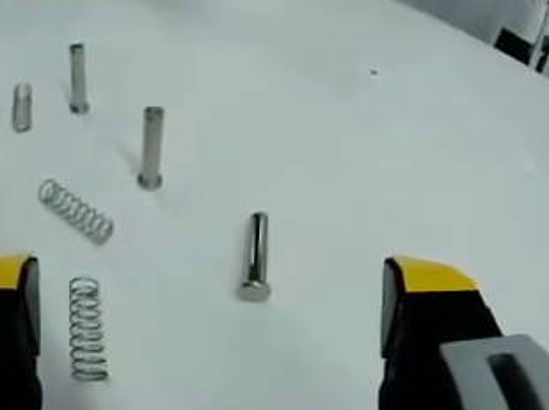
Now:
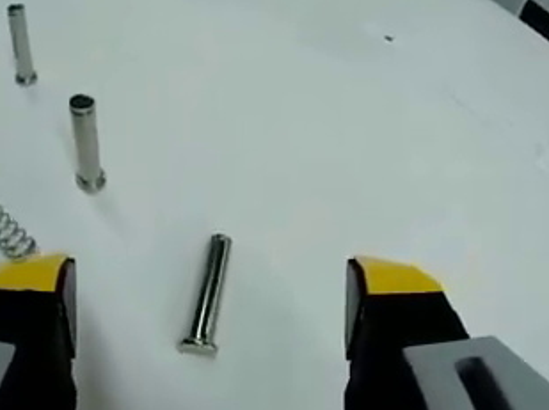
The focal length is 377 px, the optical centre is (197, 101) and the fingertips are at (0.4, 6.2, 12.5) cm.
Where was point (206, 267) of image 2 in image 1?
[251, 234]
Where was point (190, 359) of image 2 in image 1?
[246, 304]
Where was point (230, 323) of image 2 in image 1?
[274, 275]
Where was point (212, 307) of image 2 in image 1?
[262, 259]
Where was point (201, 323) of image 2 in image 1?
[257, 269]
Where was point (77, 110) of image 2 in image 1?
[150, 117]
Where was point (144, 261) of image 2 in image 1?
[200, 235]
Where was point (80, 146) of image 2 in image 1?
[147, 149]
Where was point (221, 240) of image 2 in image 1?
[259, 216]
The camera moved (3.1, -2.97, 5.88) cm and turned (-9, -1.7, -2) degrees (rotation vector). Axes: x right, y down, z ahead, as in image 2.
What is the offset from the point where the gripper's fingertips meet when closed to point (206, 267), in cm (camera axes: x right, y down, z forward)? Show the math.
Same point in image 1: (251, 234)
Lens distortion: large, but it has little effect on this depth
With the camera's turn undone = (251, 234) rotated by (9, 1.7, 2) degrees = (256, 173)
Shift in y = 173 - 267 = -94 px
Pixels from centre = 173 - 101 = 72 px
Depth = (focal length * move down - pixels from centre * move ahead) / shift = (377 * (-2.97) - 72 * 5.88) / (-94) = (-1119.69 - 423.36) / (-94) = -1543.05 / (-94) = 16.4 cm
Right of the camera ≈ 0.4 cm
Down from the camera ≈ 7.8 cm
Offset = (right, down, depth) - fingertips = (0.4, 7.8, 16.4) - (0.4, 6.2, 12.5) = (0.0, 1.6, 3.9) cm
Between the fingers? no
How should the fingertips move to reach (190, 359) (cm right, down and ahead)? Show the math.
Same point in image 1: (246, 304)
Lens distortion: too large to triangulate
Depth by eye ≈ 13.1 cm
Right of the camera ≈ -0.3 cm
Down from the camera ≈ 10.8 cm
Offset = (right, down, depth) - fingertips = (-0.3, 10.8, 13.1) - (0.4, 6.2, 12.5) = (-0.7, 4.6, 0.6) cm
Between the fingers? no
